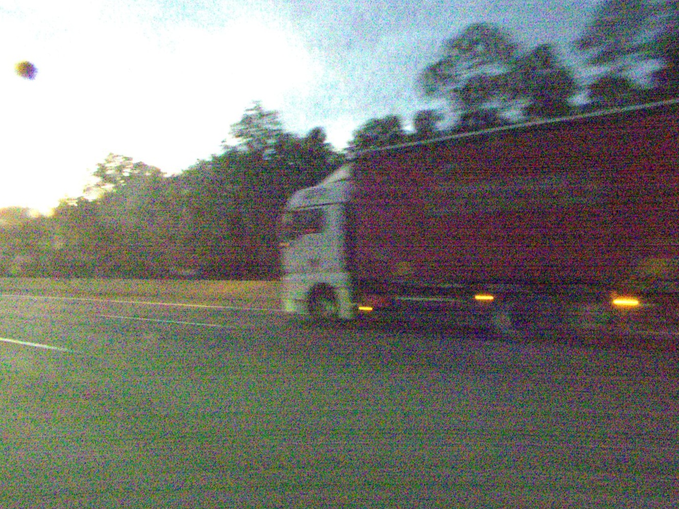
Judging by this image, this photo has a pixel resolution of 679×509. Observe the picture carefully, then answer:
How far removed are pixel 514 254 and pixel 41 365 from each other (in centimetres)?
790

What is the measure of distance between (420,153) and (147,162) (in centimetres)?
6122

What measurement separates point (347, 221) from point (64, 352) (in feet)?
19.8

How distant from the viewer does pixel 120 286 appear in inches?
1187

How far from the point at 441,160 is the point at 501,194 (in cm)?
149

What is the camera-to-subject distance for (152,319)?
13.9 meters

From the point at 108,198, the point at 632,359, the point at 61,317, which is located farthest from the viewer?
the point at 108,198

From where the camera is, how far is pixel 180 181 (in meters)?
71.4

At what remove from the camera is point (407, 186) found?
10.4m

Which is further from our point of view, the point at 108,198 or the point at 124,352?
the point at 108,198

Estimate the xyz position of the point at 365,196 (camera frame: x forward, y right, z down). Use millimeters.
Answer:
(11273, 629, -1291)

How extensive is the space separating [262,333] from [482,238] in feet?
16.7

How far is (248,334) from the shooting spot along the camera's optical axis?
10.7 meters

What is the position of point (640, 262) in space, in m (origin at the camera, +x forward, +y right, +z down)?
(7.61, 5.03, 0.12)

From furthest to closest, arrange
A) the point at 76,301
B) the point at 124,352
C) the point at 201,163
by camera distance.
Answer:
1. the point at 201,163
2. the point at 76,301
3. the point at 124,352

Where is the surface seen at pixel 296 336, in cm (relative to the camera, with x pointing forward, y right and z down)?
(1027, -88, 166)

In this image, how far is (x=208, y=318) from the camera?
13973mm

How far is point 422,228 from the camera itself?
10198 mm

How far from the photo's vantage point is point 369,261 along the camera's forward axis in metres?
11.2

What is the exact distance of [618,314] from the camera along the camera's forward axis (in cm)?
791

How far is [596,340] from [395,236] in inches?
178

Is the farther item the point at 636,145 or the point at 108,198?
the point at 108,198

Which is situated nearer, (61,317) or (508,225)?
(508,225)
